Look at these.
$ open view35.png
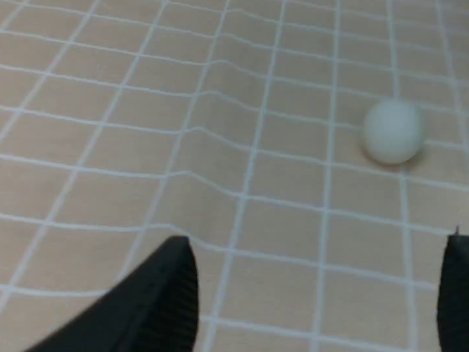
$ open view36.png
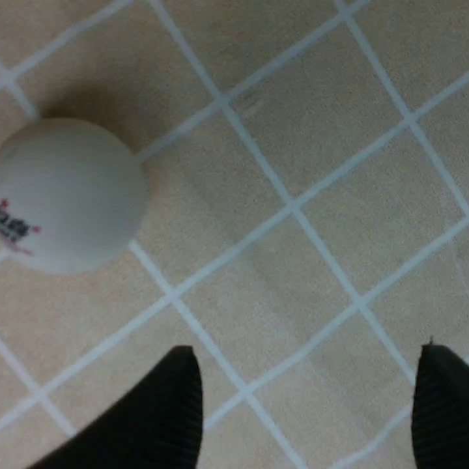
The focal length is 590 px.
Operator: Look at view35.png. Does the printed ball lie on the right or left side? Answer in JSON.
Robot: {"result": "right"}
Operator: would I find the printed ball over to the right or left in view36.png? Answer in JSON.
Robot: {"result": "left"}
